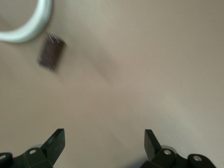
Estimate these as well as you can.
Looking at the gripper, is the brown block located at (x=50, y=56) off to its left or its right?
left

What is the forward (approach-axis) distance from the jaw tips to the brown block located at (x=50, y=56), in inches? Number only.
4.0

